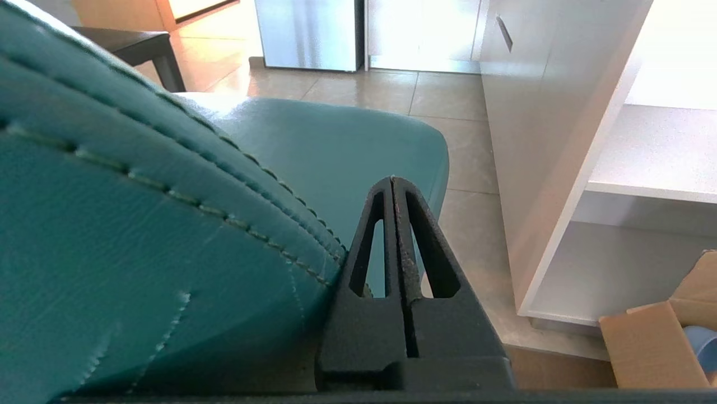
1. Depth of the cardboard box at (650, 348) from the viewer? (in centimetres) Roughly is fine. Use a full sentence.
In this image, the depth of the cardboard box at (650, 348) is roughly 66 centimetres.
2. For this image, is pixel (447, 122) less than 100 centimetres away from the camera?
No
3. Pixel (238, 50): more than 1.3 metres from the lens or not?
Yes
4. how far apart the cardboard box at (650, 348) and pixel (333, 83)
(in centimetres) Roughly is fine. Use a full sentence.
In the real scene, the cardboard box at (650, 348) and pixel (333, 83) are separated by 198 centimetres, point to point.
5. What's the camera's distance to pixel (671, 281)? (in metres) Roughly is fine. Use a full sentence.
Looking through the camera, pixel (671, 281) is about 0.86 metres away.
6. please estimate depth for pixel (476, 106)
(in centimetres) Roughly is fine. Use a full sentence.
The range from the camera to pixel (476, 106) is 196 centimetres.
